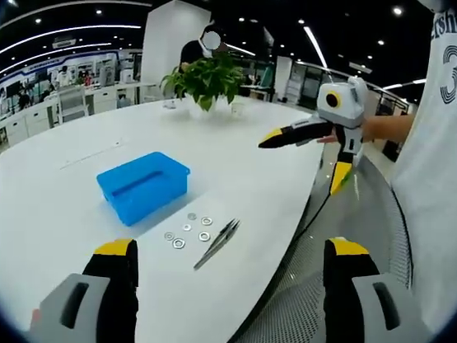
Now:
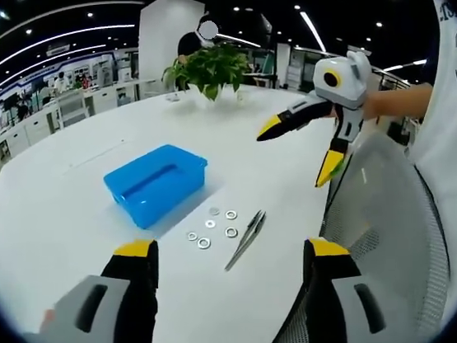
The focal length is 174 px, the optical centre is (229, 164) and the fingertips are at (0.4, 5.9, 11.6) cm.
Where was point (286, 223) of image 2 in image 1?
[257, 232]
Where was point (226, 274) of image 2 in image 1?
[195, 273]
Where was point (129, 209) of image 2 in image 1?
[117, 208]
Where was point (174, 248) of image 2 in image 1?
[153, 246]
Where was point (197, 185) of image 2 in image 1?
[180, 191]
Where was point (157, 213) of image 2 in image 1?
[141, 213]
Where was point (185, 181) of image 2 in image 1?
[169, 187]
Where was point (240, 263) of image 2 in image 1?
[209, 265]
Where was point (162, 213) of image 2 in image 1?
[146, 213]
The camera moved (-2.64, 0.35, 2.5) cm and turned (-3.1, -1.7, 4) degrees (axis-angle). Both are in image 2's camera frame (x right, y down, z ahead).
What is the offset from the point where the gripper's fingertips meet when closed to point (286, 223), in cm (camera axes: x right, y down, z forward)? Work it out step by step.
Same point in image 1: (257, 232)
Lens distortion: too large to triangulate
Estimated depth ~ 26.2 cm
Right of the camera ~ 9.3 cm
Down from the camera ~ 9.7 cm
From the fingertips = (right, down, depth) - fingertips = (9.3, 9.7, 26.2) - (0.4, 5.9, 11.6) = (8.9, 3.8, 14.6) cm
If I closed now, would that point be between the fingertips? no
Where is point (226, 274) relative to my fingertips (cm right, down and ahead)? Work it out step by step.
Same point in image 1: (195, 273)
Lens distortion: too large to triangulate
Estimated depth ~ 18.8 cm
Right of the camera ~ -0.4 cm
Down from the camera ~ 13.8 cm
From the fingertips = (right, down, depth) - fingertips = (-0.4, 13.8, 18.8) - (0.4, 5.9, 11.6) = (-0.8, 7.9, 7.2) cm
If I closed now, would that point be between the fingertips? no
